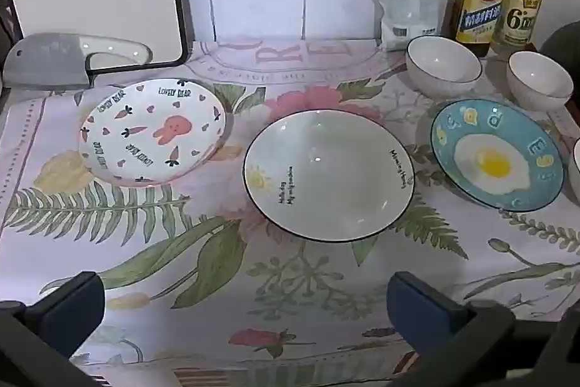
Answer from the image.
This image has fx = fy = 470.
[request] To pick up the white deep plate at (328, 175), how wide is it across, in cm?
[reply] Somewhere near 20.2 cm.
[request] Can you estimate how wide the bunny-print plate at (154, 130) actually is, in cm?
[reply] 20.7 cm wide.
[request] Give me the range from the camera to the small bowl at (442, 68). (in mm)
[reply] It's 663 mm away.
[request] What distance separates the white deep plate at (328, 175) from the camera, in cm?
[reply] I'd say 55.7 cm.
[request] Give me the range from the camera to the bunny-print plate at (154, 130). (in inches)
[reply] Its depth is about 25.1 in.
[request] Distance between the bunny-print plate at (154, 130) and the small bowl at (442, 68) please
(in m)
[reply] Best guess: 0.441 m.
